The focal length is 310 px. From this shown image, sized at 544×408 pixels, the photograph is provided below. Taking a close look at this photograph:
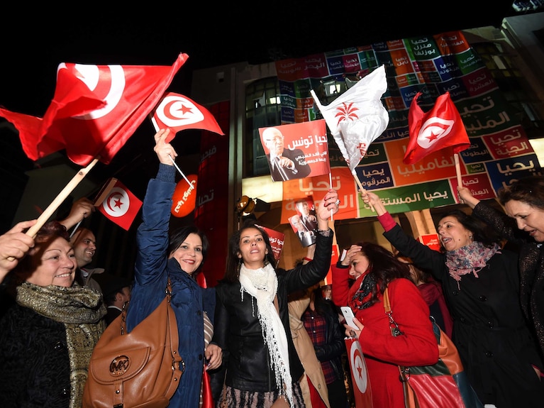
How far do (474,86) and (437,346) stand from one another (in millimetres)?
7467

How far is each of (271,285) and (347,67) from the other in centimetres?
791

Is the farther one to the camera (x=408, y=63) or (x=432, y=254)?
(x=408, y=63)

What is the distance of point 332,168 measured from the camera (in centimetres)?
714

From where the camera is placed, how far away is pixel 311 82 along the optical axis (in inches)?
338

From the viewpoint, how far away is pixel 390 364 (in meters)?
2.26

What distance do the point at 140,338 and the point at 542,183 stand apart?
2793mm

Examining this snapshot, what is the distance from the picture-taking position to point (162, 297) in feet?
6.76

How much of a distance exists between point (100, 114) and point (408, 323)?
2590 mm

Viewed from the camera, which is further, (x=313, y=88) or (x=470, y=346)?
(x=313, y=88)

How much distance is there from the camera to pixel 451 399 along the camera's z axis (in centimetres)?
205

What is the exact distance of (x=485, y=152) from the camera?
20.8ft

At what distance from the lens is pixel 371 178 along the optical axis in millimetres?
6697

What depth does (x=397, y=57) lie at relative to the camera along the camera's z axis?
8571mm

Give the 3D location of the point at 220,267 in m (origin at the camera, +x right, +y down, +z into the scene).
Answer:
(-1.23, 1.52, 7.45)

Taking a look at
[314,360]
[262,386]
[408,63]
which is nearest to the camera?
[262,386]

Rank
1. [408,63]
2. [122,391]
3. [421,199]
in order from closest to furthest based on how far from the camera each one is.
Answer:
[122,391] → [421,199] → [408,63]

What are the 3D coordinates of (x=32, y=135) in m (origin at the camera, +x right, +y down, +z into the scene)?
(-1.37, -0.40, 1.84)

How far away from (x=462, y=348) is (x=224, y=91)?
9844 millimetres

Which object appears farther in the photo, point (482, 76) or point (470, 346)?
point (482, 76)

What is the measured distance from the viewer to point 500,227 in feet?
8.68

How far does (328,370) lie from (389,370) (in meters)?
1.10

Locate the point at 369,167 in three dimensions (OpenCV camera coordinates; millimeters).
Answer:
(2187, -829, 6869)
